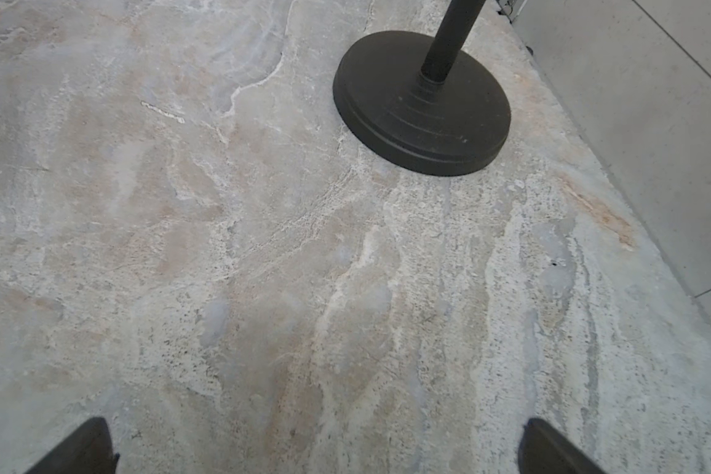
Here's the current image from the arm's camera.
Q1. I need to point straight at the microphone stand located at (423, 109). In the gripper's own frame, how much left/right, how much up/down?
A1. Right by 2.6 inches, up by 0.9 inches

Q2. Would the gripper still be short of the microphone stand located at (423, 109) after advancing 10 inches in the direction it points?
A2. No

